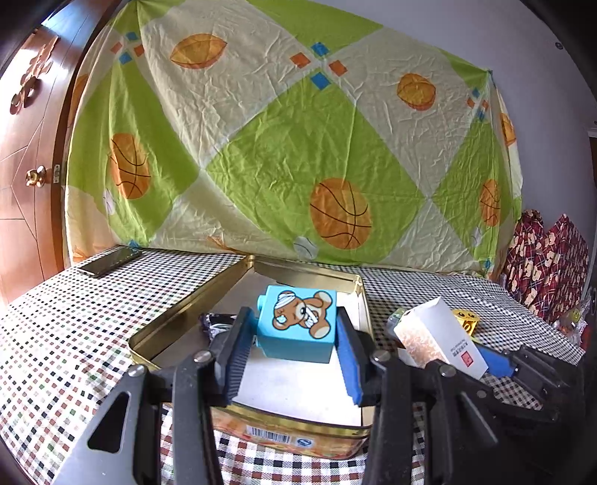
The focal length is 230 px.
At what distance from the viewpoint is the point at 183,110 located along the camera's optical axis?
383mm

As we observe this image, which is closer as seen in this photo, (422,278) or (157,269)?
(157,269)

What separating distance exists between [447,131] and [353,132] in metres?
0.30

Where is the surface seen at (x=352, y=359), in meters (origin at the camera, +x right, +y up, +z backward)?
(0.023, -0.040, -0.078)

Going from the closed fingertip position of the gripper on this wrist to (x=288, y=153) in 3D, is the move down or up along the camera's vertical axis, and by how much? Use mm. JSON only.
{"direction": "up", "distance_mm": 245}

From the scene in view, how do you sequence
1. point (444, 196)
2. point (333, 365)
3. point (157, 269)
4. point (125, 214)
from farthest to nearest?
point (444, 196) → point (125, 214) → point (157, 269) → point (333, 365)

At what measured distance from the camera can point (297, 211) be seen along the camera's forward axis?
0.48 m

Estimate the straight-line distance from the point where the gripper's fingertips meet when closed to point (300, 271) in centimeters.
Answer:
25.1

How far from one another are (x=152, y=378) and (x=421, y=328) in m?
0.16

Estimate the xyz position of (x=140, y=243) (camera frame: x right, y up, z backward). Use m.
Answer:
(-0.364, 0.029, -0.460)

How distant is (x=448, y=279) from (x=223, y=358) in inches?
25.79

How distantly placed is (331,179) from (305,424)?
1.488ft

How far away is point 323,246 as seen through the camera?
0.52 m

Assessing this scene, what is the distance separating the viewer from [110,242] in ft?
1.52

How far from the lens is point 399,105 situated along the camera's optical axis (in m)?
0.43

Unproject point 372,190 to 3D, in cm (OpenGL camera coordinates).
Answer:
(18.3, 14.6, -48.4)

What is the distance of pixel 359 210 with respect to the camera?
49.5cm

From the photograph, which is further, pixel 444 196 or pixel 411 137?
pixel 444 196

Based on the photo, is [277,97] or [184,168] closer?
[277,97]

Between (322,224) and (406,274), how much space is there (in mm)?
269

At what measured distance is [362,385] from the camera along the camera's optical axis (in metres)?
0.07

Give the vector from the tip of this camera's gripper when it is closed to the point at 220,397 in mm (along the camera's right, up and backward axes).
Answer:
(-24, -14, 66)

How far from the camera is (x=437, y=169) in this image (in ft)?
1.58

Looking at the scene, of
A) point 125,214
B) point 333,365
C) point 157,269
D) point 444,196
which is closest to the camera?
point 333,365

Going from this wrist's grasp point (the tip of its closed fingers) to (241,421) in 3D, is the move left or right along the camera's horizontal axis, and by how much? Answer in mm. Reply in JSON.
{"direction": "left", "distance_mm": 31}

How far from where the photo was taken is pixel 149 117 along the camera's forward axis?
1.240 feet

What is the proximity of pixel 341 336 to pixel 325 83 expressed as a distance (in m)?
0.52
